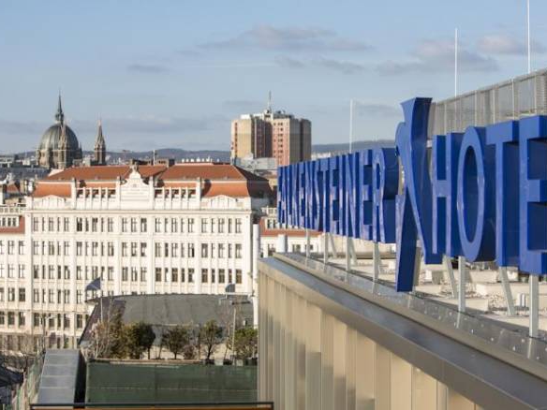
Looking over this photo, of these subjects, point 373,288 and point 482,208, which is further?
point 373,288

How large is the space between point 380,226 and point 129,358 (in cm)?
3963

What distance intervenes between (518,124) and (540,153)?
47 cm

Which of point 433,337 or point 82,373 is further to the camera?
point 82,373

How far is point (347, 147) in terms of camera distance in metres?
28.7

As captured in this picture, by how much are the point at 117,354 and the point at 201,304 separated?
22.5m

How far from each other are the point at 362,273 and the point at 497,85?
15.1ft

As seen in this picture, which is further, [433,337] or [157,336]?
[157,336]

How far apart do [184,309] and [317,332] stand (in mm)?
56324

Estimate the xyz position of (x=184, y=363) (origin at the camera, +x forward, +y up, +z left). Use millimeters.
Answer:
(50717, -6034, 3363)

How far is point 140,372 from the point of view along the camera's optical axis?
44.2 m

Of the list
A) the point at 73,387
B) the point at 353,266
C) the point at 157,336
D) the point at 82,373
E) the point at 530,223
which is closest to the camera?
the point at 530,223

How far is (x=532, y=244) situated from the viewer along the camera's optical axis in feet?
36.7

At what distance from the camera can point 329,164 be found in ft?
76.2

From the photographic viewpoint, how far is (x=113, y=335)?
58271 millimetres

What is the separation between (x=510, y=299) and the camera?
14343 mm

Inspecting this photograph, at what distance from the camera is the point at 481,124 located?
20.0m

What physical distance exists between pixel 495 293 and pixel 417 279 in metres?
1.10

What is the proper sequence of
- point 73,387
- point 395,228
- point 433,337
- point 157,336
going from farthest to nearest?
point 157,336
point 73,387
point 395,228
point 433,337

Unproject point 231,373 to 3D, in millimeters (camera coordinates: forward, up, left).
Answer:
(43356, -5498, 1355)

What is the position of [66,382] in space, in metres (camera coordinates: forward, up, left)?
(40.66, -5.40, 6.31)

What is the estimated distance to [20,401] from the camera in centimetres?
4603

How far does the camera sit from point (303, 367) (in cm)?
2187
